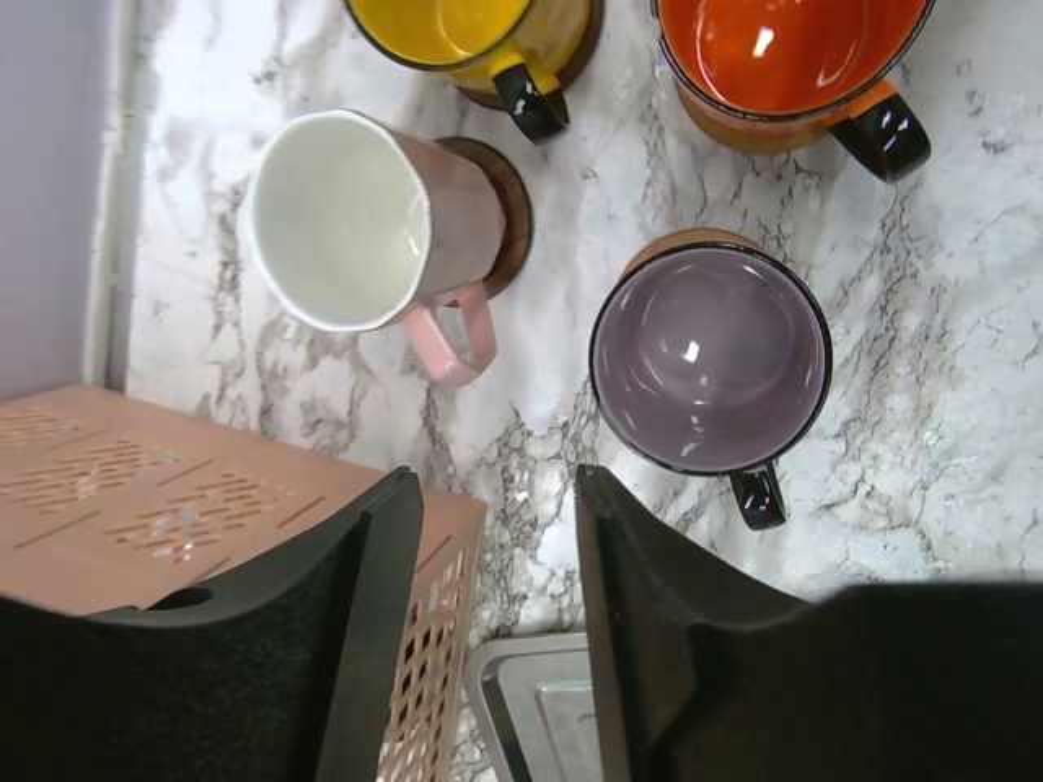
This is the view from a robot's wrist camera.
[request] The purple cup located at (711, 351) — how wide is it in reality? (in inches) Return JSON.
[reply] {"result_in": 3.5}
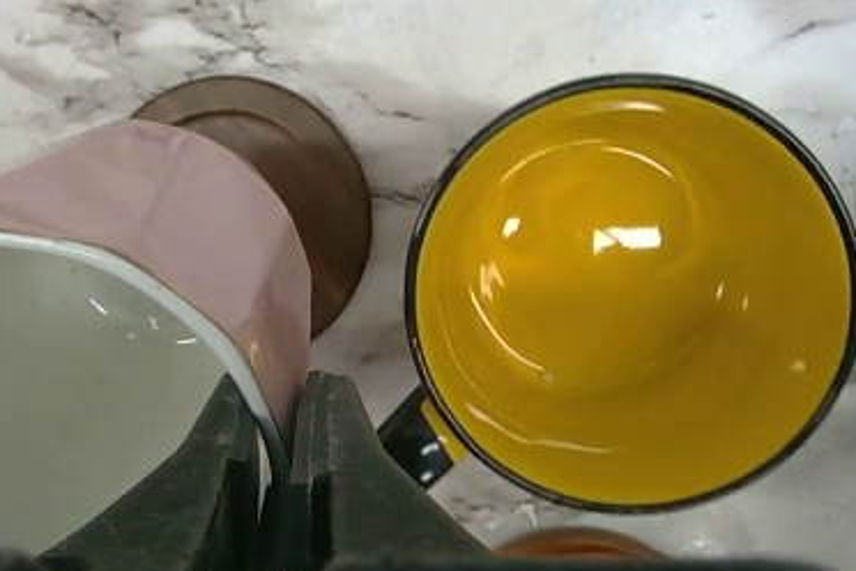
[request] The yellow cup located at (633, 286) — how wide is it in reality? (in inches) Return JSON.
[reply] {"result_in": 3.4}
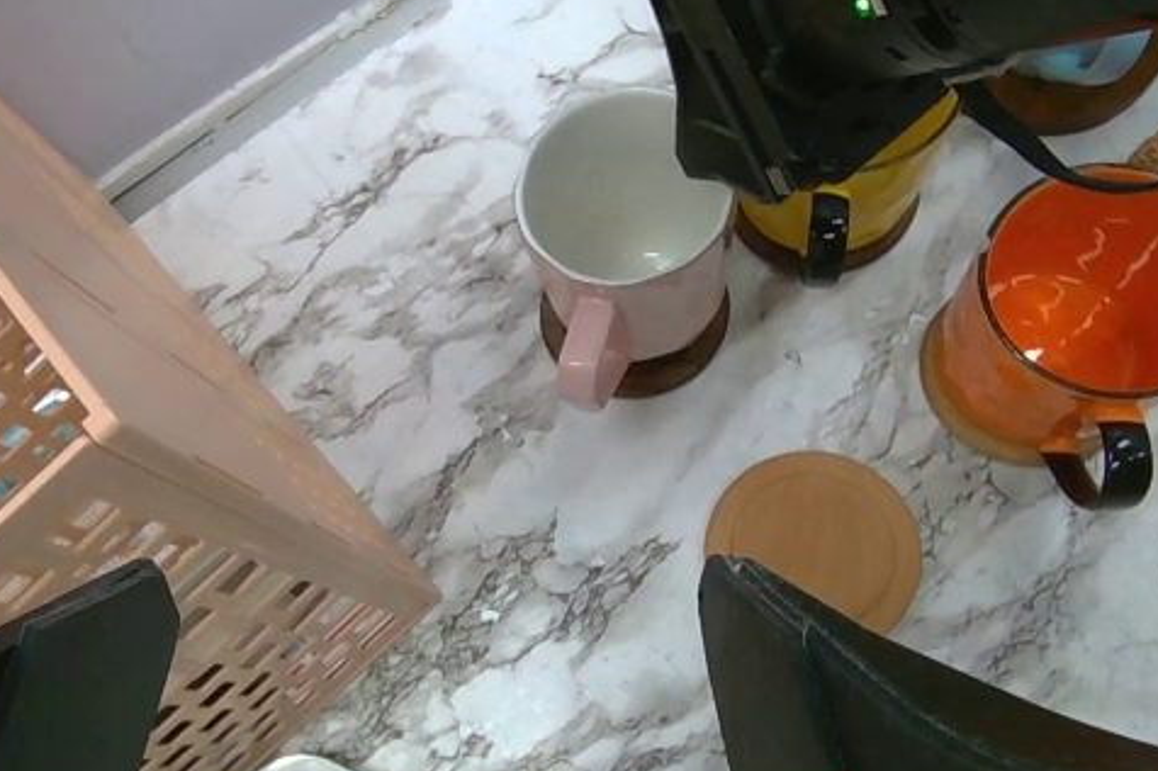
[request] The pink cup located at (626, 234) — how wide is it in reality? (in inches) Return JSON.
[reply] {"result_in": 2.8}
